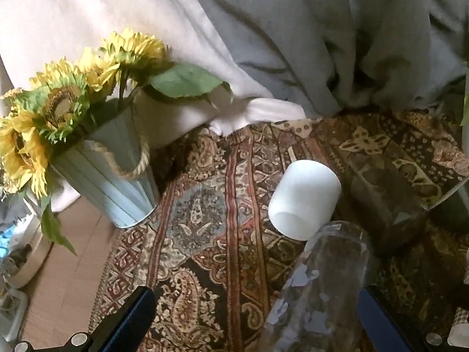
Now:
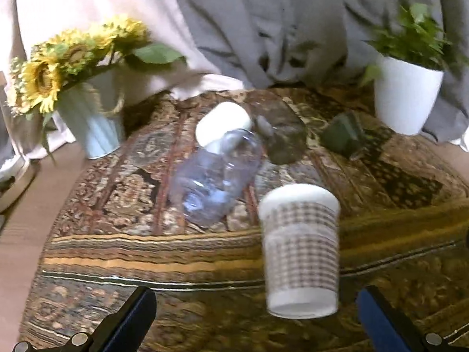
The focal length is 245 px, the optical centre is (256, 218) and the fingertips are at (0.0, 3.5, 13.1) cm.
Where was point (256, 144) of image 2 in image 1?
[366, 245]
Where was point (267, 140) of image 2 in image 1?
[378, 233]
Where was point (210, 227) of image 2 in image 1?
out of view
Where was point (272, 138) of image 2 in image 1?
[386, 229]
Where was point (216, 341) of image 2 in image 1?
out of view
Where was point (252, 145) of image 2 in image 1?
[361, 248]
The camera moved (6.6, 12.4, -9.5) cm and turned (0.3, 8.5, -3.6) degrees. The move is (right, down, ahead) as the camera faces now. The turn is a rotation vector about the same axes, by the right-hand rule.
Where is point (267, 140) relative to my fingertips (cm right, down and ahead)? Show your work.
In image 1: (378, 233)
Lens distortion: large, but it mostly cancels out here
Corrected for the turn = (378, 233) rotated by (-0.3, -8.5, 3.6) degrees = (334, 239)
Disparity in y = 239 - 140 = 99 px
Pixels from centre = 239 - 218 = 21 px
Depth = (focal length * move down - pixels from centre * move ahead) / disparity = (245 * 12.4 - 21 * (-9.5)) / 99 = (3038 - (-199.5)) / 99 = 3237.5 / 99 = 32.7 cm
Right of the camera ~ 1.5 cm
Down from the camera ~ -10.7 cm
Offset = (right, down, depth) - fingertips = (1.5, -10.7, 32.7) - (0.0, 3.5, 13.1) = (1.5, -14.2, 19.6) cm
Between the fingers? no
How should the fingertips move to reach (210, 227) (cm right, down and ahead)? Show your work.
In image 1: out of view, so can't triangulate
Depth ~ 26.7 cm
Right of the camera = (x - centre x) * depth / focal length = (210 - 256) * 26.7 / 245 = -5.0 cm
Down from the camera = (y - centre y) * depth / focal length = (227 - 218) * 26.7 / 245 = 1.0 cm
Offset = (right, down, depth) - fingertips = (-5.0, 1.0, 26.7) - (0.0, 3.5, 13.1) = (-5.0, -2.5, 13.6) cm
Between the fingers? no
